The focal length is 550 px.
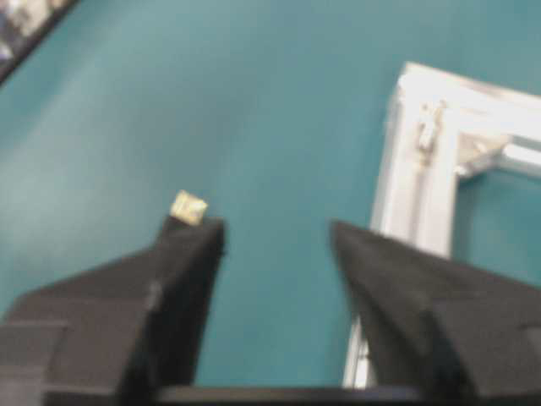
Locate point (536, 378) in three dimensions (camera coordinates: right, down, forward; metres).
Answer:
(0.032, 0.020, 0.065)

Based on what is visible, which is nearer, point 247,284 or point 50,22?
point 247,284

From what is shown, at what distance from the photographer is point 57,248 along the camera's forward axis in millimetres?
237

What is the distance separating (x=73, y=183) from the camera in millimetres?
256

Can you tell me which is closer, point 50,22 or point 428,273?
point 428,273

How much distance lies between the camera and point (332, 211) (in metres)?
0.26

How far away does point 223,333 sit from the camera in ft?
0.73

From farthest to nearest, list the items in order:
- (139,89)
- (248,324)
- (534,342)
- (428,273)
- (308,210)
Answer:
(139,89) > (308,210) > (248,324) > (428,273) > (534,342)

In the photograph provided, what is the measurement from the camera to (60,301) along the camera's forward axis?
79 millimetres

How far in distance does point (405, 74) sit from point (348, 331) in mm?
138

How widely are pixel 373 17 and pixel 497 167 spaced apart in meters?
0.13

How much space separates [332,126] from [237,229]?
8.3 centimetres

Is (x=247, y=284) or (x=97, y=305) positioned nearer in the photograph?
(x=97, y=305)

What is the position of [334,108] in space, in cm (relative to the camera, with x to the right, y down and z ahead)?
(3.7, -5.6, 30.0)

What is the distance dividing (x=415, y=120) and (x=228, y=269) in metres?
0.12

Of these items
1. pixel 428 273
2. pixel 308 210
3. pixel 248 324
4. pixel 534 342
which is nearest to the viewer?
pixel 534 342

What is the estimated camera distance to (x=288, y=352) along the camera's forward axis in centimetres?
22.1

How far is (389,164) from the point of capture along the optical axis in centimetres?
25.8

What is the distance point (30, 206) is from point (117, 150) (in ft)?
0.16

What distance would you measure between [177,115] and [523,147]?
0.18 meters

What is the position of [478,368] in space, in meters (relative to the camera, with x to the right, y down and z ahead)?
(0.026, 0.019, 0.067)

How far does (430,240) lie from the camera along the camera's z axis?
0.764 feet

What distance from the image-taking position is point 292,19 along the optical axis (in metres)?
0.34
